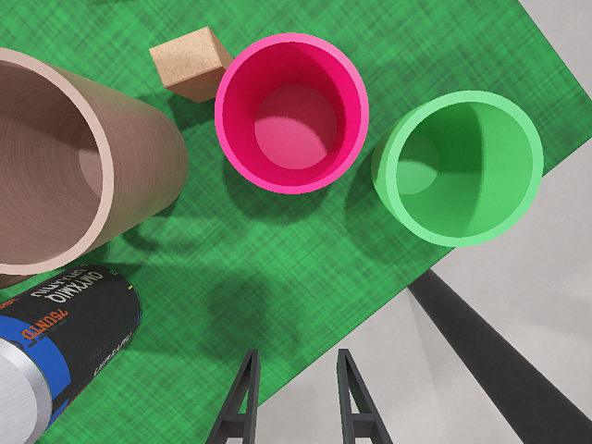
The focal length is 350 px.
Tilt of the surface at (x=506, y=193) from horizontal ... 88 degrees
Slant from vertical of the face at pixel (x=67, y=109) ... 3 degrees
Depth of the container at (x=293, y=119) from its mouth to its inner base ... 3 in
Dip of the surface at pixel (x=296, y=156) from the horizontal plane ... 0 degrees
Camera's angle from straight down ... 12 degrees
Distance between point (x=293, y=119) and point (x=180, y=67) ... 3 in
